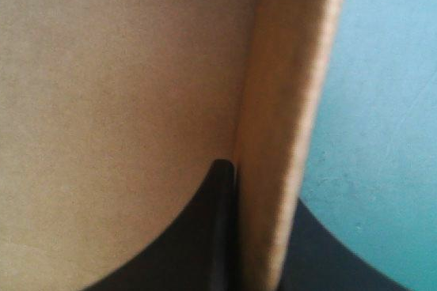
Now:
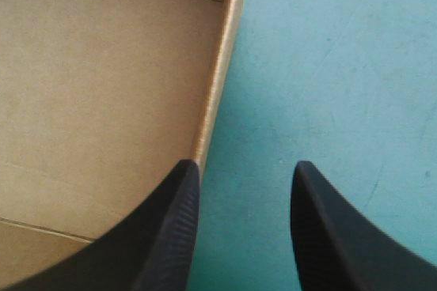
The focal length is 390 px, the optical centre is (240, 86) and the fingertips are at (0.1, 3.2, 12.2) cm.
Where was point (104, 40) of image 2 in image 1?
[63, 35]
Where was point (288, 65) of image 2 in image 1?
[377, 84]
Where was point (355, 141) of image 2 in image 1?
out of view
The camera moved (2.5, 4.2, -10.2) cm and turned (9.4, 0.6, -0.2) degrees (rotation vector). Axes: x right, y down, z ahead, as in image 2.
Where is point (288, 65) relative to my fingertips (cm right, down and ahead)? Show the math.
Match in image 1: (377, 84)
Lens distortion: small
Corrected for the turn = (377, 84) rotated by (-9.4, -0.6, 0.2) degrees = (374, 149)
Disparity in x = 374 − 288 = 86 px
Pixels from centre = 374 − 240 = 134 px
Depth = (focal length × move right − pixels from centre × move ahead) / disparity = (390 × 2.5 − 134 × (-10.2)) / 86 = (975 − (-1366.8)) / 86 = 2341.8 / 86 = 27.2 cm
Right of the camera = (x − centre x) × depth / focal length = (288 − 240) × 27.2 / 390 = 3.3 cm
Down from the camera = (y − centre y) × depth / focal length = (65 − 86) × 27.2 / 390 = -1.5 cm
From the fingertips = (right, down, depth) − fingertips = (3.3, -1.5, 27.2) − (0.1, 3.2, 12.2) = (3.2, -4.7, 15.0) cm
Between the fingers? no
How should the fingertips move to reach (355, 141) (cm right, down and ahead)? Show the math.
Match in image 1: out of view, so can't triangulate
Estimated depth ≈ 27.4 cm
Right of the camera = (x − centre x) × depth / focal length = (355 − 240) × 27.4 / 390 = 8.1 cm
Down from the camera = (y − centre y) × depth / focal length = (141 − 86) × 27.4 / 390 = 3.9 cm
From the fingertips = (right, down, depth) − fingertips = (8.1, 3.9, 27.4) − (0.1, 3.2, 12.2) = (8.0, 0.7, 15.2) cm
Between the fingers? no
